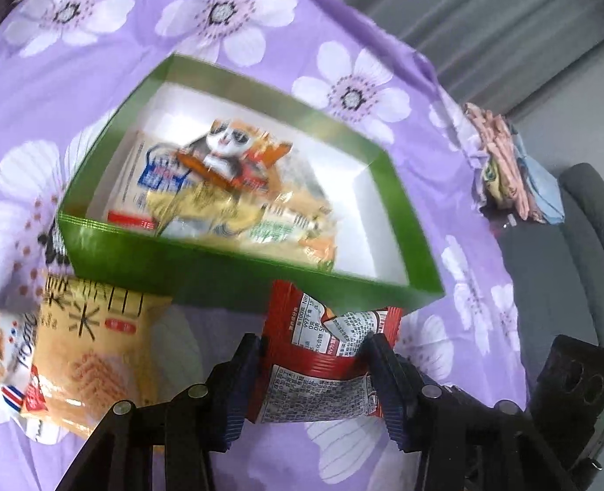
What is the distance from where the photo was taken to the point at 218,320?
0.17 metres

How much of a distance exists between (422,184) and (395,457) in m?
0.51

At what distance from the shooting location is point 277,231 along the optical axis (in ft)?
0.64

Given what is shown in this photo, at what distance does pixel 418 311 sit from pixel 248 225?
0.23 metres

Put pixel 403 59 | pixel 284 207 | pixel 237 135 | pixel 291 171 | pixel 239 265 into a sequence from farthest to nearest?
pixel 403 59 → pixel 291 171 → pixel 284 207 → pixel 237 135 → pixel 239 265

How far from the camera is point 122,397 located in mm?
89

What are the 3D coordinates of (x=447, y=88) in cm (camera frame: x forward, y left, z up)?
(92.0, -62.5, 71.5)

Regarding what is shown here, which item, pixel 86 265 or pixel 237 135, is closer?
pixel 86 265

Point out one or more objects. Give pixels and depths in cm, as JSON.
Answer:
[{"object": "purple flowered cloth", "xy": [274, 475], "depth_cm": 12.0}, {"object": "red foil snack packet", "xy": [318, 365], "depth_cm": 10.2}]

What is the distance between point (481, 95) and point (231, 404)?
143.3 cm

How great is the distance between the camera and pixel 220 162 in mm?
183

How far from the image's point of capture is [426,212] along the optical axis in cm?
46.1

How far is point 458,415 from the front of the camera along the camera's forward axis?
0.180 ft

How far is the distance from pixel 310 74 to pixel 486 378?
0.60 meters

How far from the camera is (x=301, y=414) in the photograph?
100 millimetres

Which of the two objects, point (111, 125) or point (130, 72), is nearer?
point (111, 125)

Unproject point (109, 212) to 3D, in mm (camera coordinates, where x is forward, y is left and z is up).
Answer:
(143, 126, 24)

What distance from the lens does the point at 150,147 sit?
18.3 centimetres
